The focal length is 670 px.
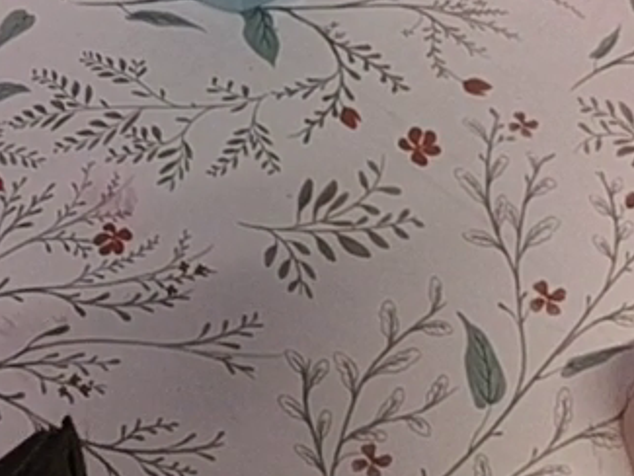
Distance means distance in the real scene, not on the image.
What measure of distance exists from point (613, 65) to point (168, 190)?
0.671ft

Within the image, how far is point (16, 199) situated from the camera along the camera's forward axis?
263 millimetres

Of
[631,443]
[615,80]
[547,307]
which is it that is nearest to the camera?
[631,443]

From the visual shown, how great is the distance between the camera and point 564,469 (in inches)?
8.39

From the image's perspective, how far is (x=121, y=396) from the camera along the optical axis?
0.756ft

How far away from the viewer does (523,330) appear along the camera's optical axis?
233mm

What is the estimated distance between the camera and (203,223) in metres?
0.256

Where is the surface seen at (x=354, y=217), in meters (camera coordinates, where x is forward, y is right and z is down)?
(0.254, 0.014, -0.008)

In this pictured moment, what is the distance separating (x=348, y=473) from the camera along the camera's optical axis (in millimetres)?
218

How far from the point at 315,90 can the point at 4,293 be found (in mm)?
154

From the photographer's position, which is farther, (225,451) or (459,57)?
(459,57)

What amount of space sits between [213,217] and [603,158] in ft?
0.529

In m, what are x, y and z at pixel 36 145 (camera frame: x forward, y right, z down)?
(0.273, -0.123, -0.038)

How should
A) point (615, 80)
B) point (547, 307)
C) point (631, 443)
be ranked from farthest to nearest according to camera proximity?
point (615, 80) → point (547, 307) → point (631, 443)

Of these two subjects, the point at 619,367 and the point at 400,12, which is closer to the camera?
the point at 619,367

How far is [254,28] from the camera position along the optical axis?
0.956 ft

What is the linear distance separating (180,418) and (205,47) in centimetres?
16.1

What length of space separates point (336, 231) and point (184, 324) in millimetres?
67

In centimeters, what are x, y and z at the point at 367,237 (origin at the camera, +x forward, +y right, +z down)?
(25.0, 1.9, 0.0)

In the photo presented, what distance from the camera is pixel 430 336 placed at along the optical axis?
0.770ft

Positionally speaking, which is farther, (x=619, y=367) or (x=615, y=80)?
(x=615, y=80)

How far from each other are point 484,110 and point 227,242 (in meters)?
0.119

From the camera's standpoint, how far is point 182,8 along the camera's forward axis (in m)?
0.298
